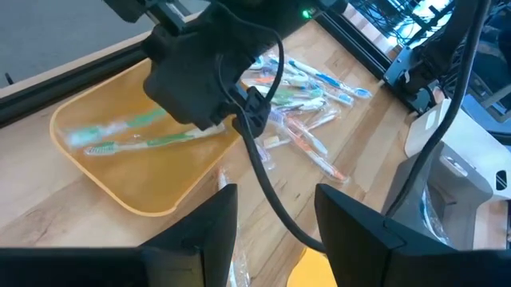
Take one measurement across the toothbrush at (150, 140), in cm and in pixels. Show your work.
Physical span ~ 17.3 cm
Endpoints: (84, 151), (223, 130)
Apparent span = sqrt((223 - 84)**2 + (151 - 130)**2) = 141 px
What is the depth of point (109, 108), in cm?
29.3
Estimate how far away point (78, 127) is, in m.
0.268
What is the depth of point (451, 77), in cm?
55.3
